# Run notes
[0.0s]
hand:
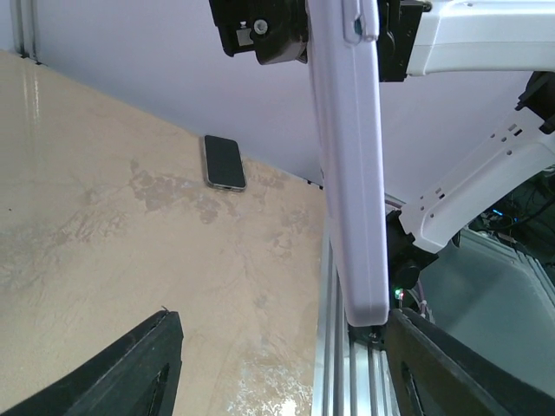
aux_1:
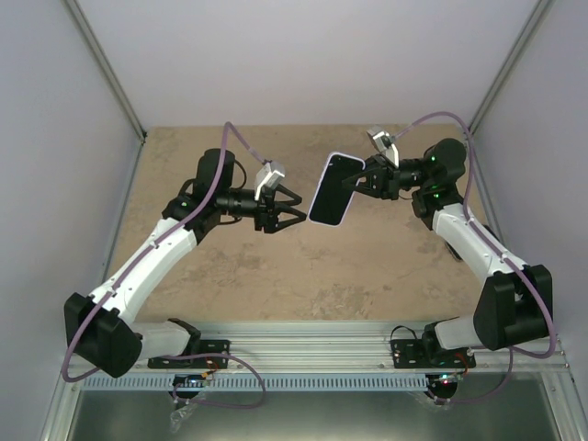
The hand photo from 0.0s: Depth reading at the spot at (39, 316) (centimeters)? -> 34.6cm
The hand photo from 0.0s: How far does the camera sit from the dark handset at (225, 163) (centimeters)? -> 64.5cm
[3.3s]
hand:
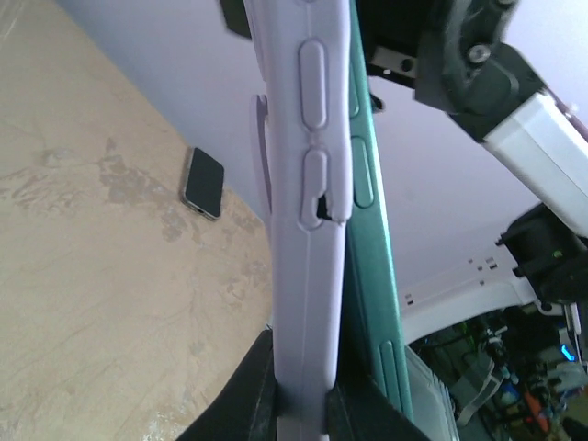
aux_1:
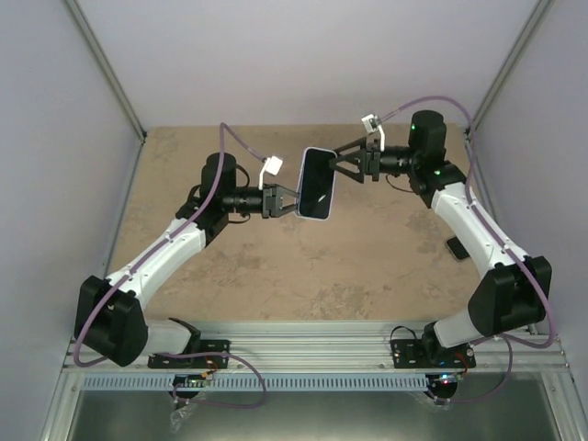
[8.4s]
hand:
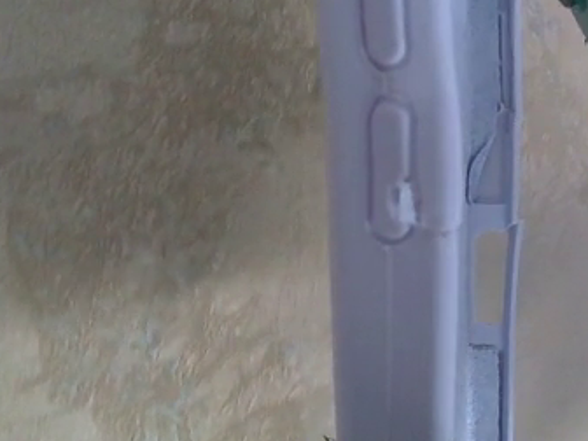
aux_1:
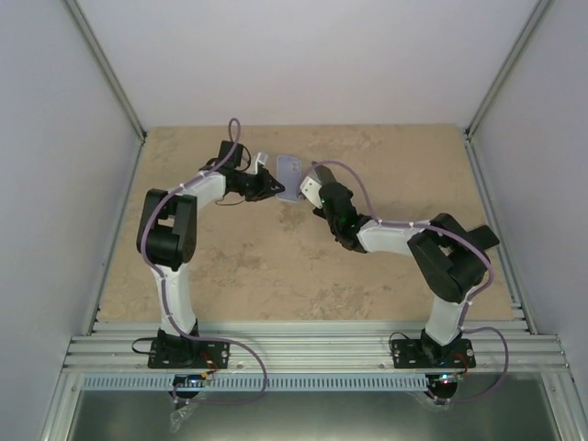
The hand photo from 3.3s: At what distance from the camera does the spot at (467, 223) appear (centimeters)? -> 73.6cm
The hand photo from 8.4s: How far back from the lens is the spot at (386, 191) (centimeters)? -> 5.8cm
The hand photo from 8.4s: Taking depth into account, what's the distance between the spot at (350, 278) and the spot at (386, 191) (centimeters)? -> 0.8cm
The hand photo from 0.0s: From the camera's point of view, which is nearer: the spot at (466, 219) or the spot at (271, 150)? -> The spot at (466, 219)
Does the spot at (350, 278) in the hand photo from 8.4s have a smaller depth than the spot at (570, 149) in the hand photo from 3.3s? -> Yes
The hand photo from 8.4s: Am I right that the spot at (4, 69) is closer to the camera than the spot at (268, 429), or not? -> Yes
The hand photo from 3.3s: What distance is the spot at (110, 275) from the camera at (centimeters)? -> 39.5cm
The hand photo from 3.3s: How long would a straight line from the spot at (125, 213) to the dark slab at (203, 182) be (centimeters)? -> 17.7cm
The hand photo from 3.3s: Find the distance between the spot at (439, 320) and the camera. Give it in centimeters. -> 42.8cm
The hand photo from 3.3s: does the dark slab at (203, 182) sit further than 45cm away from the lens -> Yes
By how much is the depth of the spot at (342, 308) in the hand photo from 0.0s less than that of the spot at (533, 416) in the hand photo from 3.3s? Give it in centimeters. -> 296.1cm
